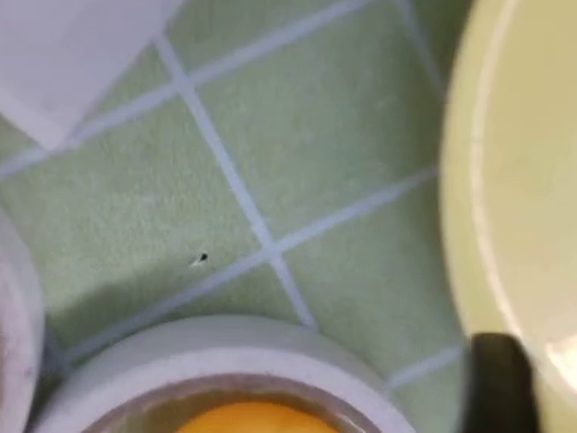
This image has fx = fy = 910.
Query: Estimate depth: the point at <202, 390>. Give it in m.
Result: ~0.190 meters.
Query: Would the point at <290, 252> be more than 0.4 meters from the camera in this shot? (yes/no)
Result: No.
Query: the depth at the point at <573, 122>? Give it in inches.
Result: ~7.7 inches.
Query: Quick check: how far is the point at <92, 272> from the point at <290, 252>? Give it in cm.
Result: ~4.2 centimeters.
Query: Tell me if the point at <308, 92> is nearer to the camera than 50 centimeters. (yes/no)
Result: Yes.
